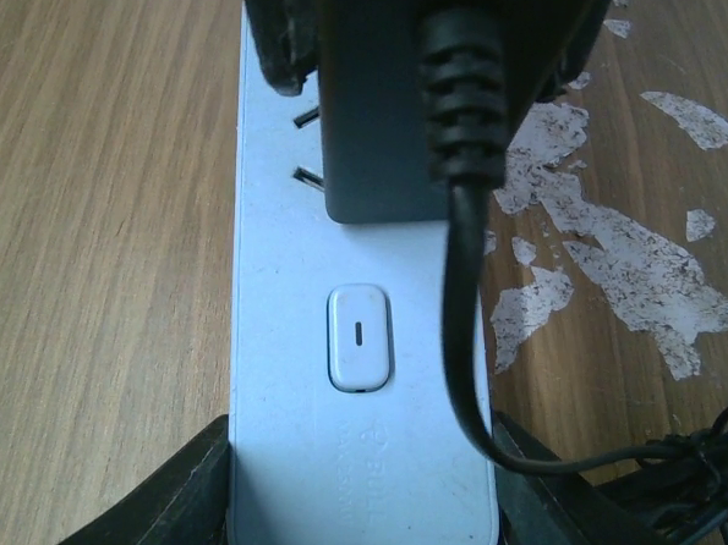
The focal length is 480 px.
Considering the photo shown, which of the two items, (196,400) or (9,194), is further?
(9,194)

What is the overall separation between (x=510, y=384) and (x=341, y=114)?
78 millimetres

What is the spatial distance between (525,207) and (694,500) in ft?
0.244

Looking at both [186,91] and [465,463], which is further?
[186,91]

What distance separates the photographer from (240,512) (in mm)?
75

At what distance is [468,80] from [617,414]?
96 mm

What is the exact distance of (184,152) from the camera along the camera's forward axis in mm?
137

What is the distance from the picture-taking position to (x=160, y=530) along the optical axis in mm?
61

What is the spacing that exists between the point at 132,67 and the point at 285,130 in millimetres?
83

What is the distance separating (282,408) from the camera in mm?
80

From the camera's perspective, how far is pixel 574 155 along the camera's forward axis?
5.29 inches

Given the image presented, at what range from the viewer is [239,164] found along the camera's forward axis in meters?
0.097

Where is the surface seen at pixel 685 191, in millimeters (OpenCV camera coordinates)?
(87, -22, 129)

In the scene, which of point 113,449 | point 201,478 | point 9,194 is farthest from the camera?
point 9,194

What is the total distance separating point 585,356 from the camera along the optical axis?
0.368 ft

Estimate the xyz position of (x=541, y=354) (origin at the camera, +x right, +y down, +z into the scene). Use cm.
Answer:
(4.2, 1.9, 11.2)

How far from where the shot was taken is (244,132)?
0.330 ft

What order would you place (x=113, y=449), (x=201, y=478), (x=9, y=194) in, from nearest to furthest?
(x=201, y=478)
(x=113, y=449)
(x=9, y=194)

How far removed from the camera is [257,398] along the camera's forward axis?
0.266 feet

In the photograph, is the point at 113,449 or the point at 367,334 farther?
the point at 113,449

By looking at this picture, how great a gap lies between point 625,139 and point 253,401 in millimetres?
124

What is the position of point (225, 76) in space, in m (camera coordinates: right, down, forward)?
(-0.043, -0.061, 0.148)

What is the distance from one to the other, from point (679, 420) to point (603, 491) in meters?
0.032
